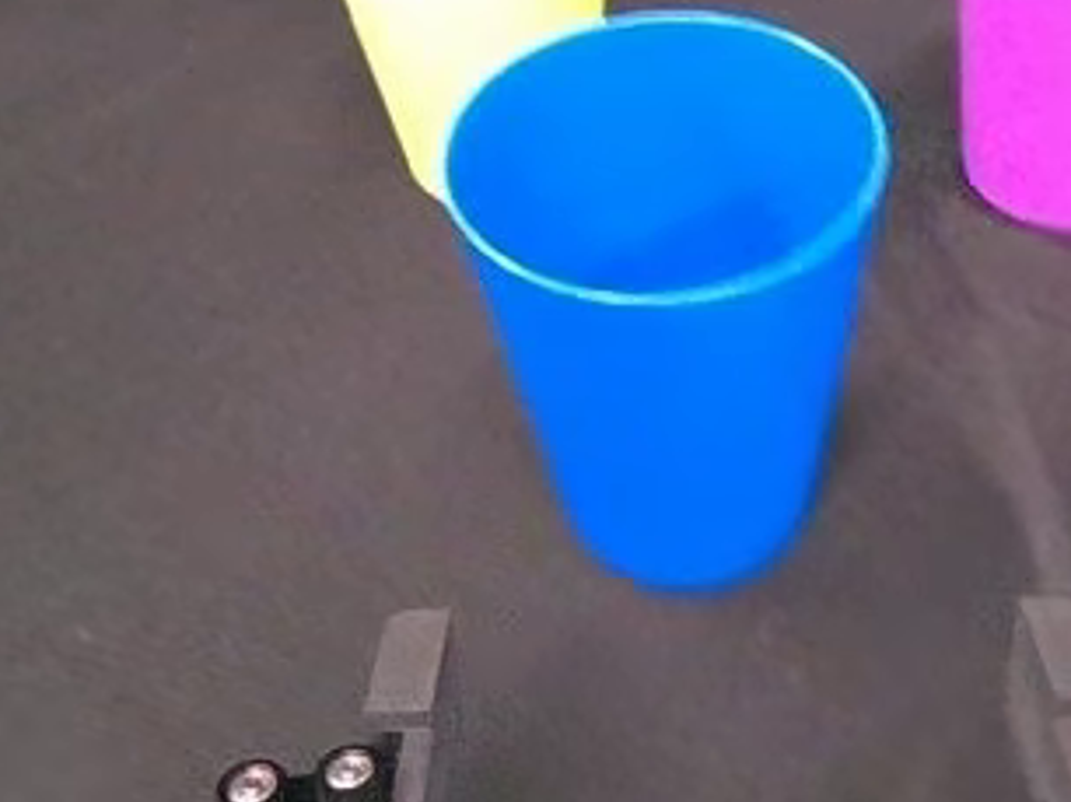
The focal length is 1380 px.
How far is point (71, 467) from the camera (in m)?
0.265
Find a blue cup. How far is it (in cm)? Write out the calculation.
Pixel: (670, 176)
Opposite edges: (583, 537), (701, 10)
Apparent span = √((701 − 583)² + (537 − 10)²) = 540 px
Actual span ≈ 9.1 cm
Distance = focal length × actual span / apparent span = 1380 × 9.1 / 540 = 23.3 cm
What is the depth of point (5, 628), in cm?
23.9
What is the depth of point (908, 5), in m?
0.364
